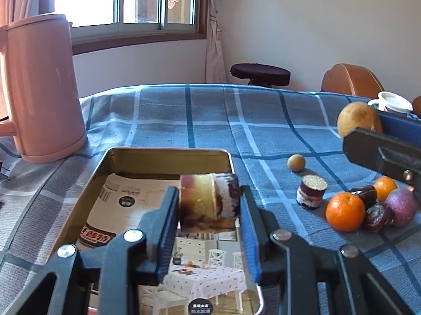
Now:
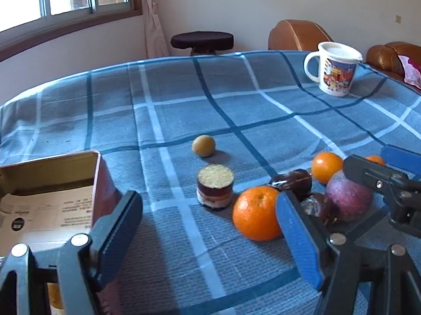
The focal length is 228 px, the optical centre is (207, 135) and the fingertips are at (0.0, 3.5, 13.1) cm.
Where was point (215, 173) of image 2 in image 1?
[314, 180]
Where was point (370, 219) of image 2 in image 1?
[410, 229]
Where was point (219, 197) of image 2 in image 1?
[316, 197]
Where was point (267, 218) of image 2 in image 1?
[352, 213]
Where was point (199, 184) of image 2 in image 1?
[304, 186]
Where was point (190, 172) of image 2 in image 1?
[287, 181]
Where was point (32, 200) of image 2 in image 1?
[142, 184]
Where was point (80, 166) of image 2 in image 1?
[203, 161]
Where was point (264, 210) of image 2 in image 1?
[351, 207]
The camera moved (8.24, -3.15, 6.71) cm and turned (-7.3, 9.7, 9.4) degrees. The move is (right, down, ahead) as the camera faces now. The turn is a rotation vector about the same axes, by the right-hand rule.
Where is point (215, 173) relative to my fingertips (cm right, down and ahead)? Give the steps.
In image 1: (314, 180)
Lens distortion: too large to triangulate
Estimated depth ≈ 20.6 cm
Right of the camera = (x - centre x) · depth / focal length = (215 - 207) · 20.6 / 228 = 0.7 cm
Down from the camera = (y - centre y) · depth / focal length = (173 - 135) · 20.6 / 228 = 3.4 cm
Offset = (right, down, depth) - fingertips = (0.7, 3.4, 20.6) - (0.0, 3.5, 13.1) = (0.7, -0.1, 7.5) cm
Between the fingers? no
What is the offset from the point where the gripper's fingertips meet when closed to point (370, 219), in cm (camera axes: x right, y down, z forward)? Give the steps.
In image 1: (410, 229)
Lens distortion: too large to triangulate
Estimated depth ≈ 17.5 cm
Right of the camera ≈ 16.4 cm
Down from the camera ≈ 8.5 cm
Offset = (right, down, depth) - fingertips = (16.4, 8.5, 17.5) - (0.0, 3.5, 13.1) = (16.4, 5.0, 4.4) cm
Between the fingers? no
